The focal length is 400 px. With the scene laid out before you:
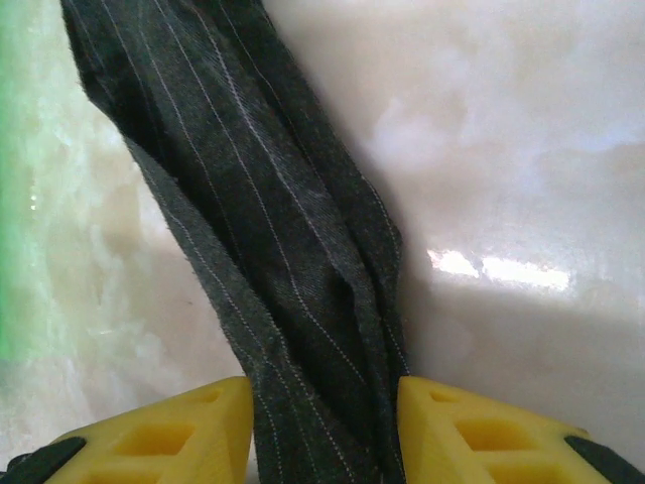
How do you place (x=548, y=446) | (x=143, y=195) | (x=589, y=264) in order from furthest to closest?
1. (x=143, y=195)
2. (x=589, y=264)
3. (x=548, y=446)

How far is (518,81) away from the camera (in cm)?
8.7

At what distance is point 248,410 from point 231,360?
0.06m

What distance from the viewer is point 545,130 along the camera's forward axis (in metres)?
0.09

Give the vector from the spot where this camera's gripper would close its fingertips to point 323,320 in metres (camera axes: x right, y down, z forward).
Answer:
(-0.001, -0.015, 0.015)

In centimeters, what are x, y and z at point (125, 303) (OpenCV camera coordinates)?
(-9.5, 2.7, 19.1)

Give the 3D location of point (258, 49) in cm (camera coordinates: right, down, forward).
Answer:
(-2.0, -6.0, 12.0)

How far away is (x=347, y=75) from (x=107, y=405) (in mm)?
206

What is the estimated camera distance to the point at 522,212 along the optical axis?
0.09m

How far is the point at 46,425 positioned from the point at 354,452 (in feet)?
0.84

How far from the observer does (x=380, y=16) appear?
104 millimetres

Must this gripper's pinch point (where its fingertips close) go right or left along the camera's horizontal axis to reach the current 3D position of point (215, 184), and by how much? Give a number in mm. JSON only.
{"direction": "left", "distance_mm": 34}

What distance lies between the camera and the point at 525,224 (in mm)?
88

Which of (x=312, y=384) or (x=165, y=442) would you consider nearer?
(x=165, y=442)

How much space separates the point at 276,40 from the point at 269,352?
9.3 cm

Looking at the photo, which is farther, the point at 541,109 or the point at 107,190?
the point at 107,190

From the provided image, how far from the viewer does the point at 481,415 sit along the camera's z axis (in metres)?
0.07

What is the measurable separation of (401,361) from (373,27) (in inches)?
3.50

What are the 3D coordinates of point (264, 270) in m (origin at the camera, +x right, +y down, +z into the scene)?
(-0.017, 0.007, 0.116)

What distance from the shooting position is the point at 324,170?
0.366ft

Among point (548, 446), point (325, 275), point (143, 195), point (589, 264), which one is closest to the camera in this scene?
point (548, 446)

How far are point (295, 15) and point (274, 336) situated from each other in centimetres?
9.6

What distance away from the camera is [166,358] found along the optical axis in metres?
0.17

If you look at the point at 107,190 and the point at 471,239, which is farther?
the point at 107,190

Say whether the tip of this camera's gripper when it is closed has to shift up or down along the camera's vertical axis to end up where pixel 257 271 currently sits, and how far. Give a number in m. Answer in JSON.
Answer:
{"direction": "up", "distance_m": 0.028}

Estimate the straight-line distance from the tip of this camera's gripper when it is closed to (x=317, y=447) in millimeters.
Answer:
24

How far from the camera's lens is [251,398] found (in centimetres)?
9.2
